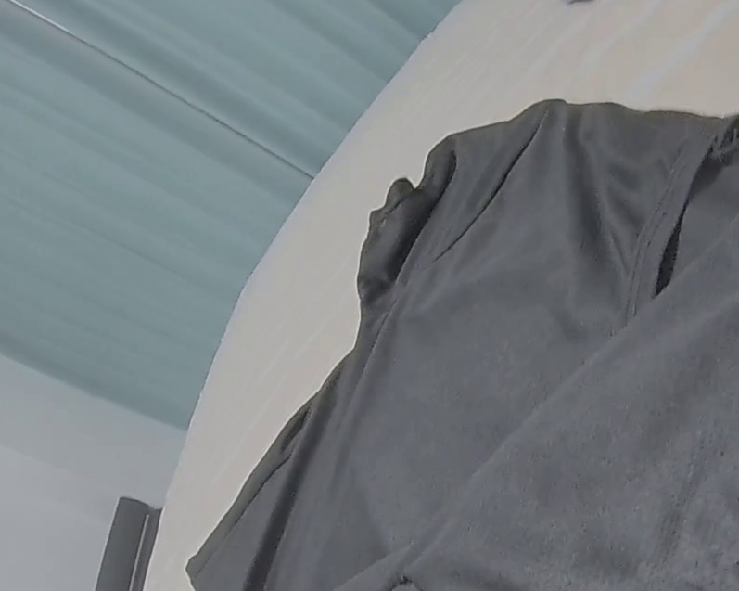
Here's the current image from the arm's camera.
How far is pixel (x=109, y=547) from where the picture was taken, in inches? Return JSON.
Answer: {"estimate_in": 82.5}
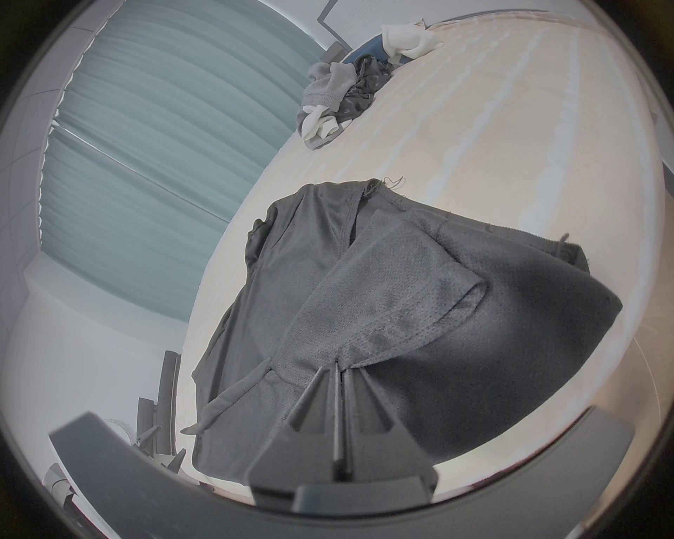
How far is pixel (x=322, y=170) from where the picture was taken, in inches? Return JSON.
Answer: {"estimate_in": 11.5}
